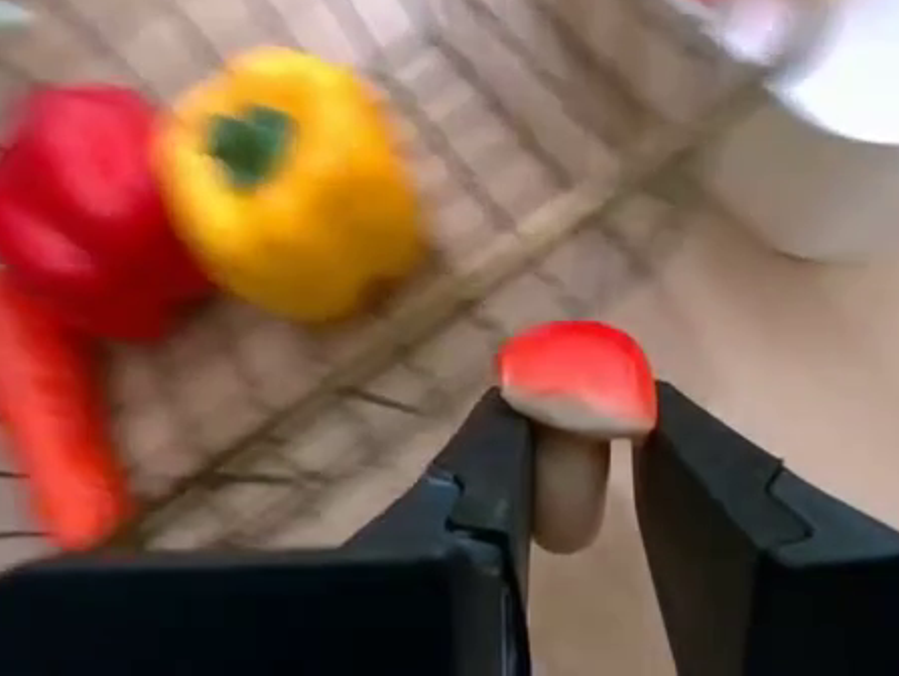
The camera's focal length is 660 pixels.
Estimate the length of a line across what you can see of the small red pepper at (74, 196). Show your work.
Real size: about 9.0 cm
Edges: (41, 88), (119, 337)
Size in the image = sqrt((119 - 41)^2 + (337 - 88)^2) = 261 px
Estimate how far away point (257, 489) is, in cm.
23.2
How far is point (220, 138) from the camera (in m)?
0.193
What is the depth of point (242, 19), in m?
0.325
